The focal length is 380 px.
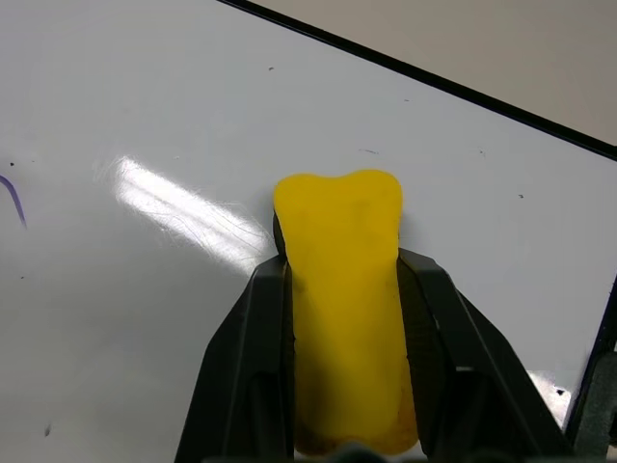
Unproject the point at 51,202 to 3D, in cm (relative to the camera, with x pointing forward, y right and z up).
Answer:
(12.1, -8.1, 0.9)

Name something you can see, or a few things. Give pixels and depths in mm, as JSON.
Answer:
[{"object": "bright yellow eraser", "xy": [342, 290], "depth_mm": 90}]

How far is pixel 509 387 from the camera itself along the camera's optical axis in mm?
60

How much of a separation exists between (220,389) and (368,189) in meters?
0.063

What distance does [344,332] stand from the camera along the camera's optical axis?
86mm

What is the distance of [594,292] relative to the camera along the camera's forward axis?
10.9cm

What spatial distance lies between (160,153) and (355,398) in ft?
0.313

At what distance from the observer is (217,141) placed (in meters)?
0.126

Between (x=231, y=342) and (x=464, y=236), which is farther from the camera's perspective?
(x=464, y=236)

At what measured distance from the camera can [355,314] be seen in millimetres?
88

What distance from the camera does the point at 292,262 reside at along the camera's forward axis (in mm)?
93

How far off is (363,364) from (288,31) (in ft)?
0.385

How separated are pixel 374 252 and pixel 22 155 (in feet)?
0.392

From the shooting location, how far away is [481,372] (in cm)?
6.2

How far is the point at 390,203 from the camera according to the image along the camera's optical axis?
101 millimetres

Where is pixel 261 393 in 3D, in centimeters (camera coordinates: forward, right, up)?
(6.2, -0.7, -2.6)

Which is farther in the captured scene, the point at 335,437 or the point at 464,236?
the point at 464,236
